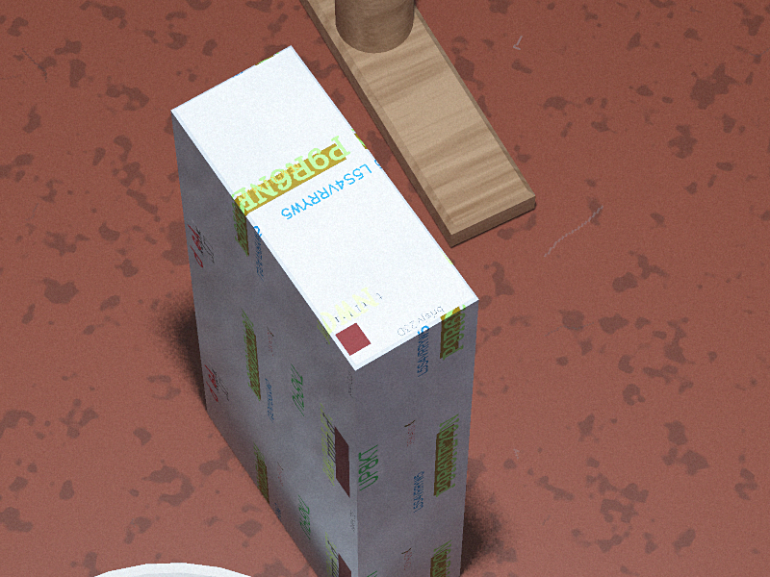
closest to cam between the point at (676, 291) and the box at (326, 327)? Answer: The box at (326, 327)
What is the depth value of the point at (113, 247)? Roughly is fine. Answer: 0.92 m
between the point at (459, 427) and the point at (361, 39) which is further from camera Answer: The point at (361, 39)
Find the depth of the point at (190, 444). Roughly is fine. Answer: 0.89 m
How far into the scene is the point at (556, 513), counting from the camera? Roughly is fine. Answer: 0.88 m
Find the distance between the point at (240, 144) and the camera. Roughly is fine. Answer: 0.72 m
